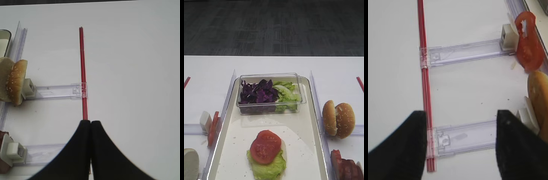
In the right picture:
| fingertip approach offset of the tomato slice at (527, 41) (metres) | 0.265 |
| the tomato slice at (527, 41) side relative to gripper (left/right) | right |
